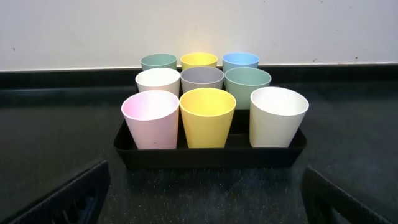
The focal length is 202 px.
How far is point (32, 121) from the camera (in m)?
0.405
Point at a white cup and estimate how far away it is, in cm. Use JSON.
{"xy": [278, 116], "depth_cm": 24.4}
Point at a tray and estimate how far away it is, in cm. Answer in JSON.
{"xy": [211, 155], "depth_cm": 27.5}
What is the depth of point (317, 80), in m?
0.493
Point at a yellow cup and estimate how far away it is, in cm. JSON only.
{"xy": [208, 116], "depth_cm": 24.4}
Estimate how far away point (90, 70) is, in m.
0.488
